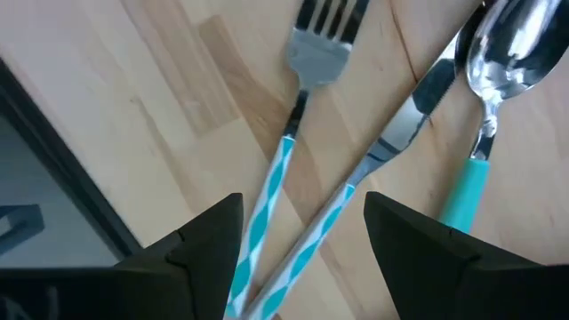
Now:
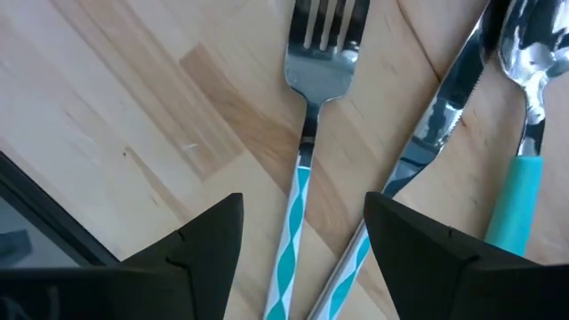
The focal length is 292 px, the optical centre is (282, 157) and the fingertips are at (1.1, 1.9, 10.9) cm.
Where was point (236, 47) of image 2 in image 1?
[248, 23]
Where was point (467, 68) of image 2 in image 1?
[440, 76]
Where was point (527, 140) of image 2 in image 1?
[480, 151]
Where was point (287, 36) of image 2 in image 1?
[295, 20]
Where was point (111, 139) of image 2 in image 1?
[123, 87]
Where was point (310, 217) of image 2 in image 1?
[287, 186]
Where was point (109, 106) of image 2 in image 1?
[127, 56]
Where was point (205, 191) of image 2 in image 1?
[198, 147]
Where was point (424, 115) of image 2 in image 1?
[399, 111]
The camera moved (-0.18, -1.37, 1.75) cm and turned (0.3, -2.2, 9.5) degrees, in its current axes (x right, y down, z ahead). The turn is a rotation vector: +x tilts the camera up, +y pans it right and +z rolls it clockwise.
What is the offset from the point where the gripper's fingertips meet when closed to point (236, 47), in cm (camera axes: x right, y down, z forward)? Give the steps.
In image 1: (248, 23)
Lens distortion: small
Without the rotation = (248, 23) rotated by (-0.3, 2.2, -9.5) degrees = (238, 32)
Parallax in y = 32 - 47 = -15 px
Pixels from centre = 32 - 157 = -125 px
Depth = (focal length · move down - pixels from centre · move ahead) / parallax = (292 · (-1.37) - (-125) · 1.75) / (-15) = (-400.04 - (-218.75)) / (-15) = -181.29 / (-15) = 12.1 cm
Right of the camera = (x - centre x) · depth / focal length = (236 - 282) · 12.1 / 292 = -1.9 cm
Down from the camera = (y - centre y) · depth / focal length = (47 - 157) · 12.1 / 292 = -4.6 cm
Offset = (right, down, depth) - fingertips = (-1.9, -4.6, 12.1) - (1.1, 1.9, 10.9) = (-3.0, -6.5, 1.2) cm
Between the fingers? no
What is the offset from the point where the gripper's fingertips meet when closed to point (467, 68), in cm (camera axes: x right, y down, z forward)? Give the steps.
In image 1: (440, 76)
Lens distortion: small
Without the rotation = (440, 76) rotated by (-0.3, 2.2, -9.5) degrees = (439, 50)
Parallax in x = 439 - 467 = -28 px
Pixels from centre = 439 - 282 = 157 px
Depth = (focal length · move right - pixels from centre · move ahead) / parallax = (292 · (-0.18) - 157 · 1.75) / (-28) = (-52.56 - 274.75) / (-28) = -327.31 / (-28) = 11.7 cm
Right of the camera = (x - centre x) · depth / focal length = (467 - 282) · 11.7 / 292 = 7.4 cm
Down from the camera = (y - centre y) · depth / focal length = (68 - 157) · 11.7 / 292 = -3.6 cm
Offset = (right, down, depth) - fingertips = (7.4, -3.6, 11.7) - (1.1, 1.9, 10.9) = (6.3, -5.5, 0.8) cm
Between the fingers? no
